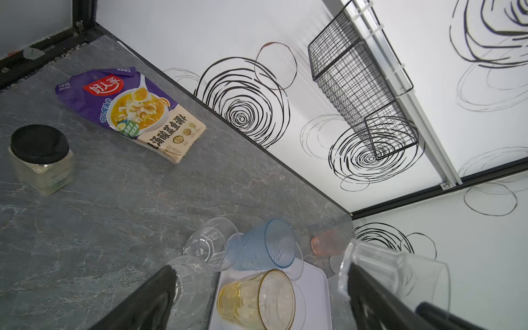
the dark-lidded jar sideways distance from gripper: 26.1 cm to the left
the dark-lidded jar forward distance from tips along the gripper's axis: 13.2 cm
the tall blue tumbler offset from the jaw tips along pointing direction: 16.0 cm
